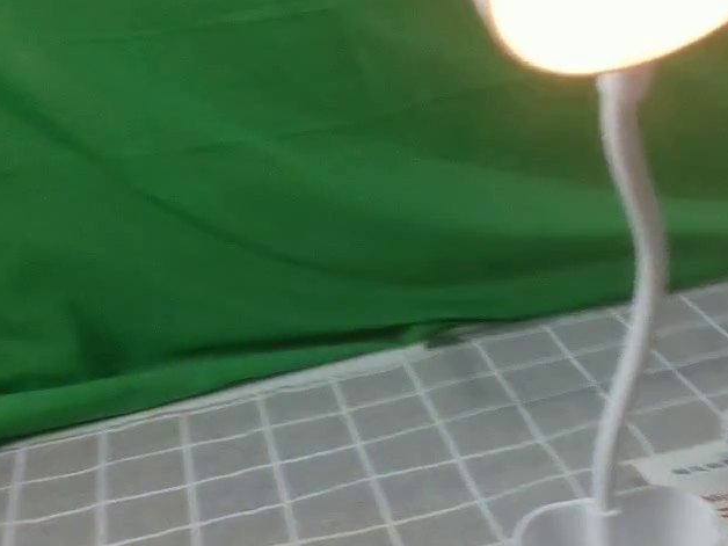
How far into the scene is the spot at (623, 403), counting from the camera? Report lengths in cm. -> 33.6 cm.
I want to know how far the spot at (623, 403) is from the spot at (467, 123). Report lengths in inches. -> 13.3 in.
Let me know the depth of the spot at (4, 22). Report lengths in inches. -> 24.0 in.
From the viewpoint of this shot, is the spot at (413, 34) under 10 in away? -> No.
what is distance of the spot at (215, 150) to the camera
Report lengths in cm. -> 63.5 cm.
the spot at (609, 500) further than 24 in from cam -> No.
